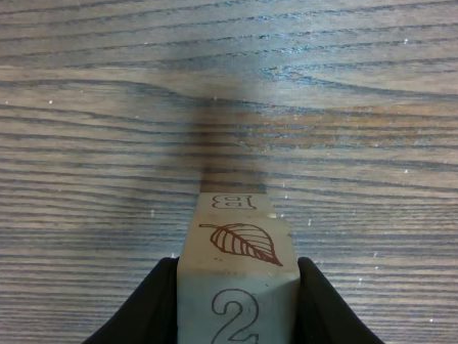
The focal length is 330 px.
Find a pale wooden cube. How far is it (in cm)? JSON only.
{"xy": [238, 267], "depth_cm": 8.1}
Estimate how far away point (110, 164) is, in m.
0.147
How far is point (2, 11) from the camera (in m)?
0.136
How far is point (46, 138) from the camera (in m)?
0.145
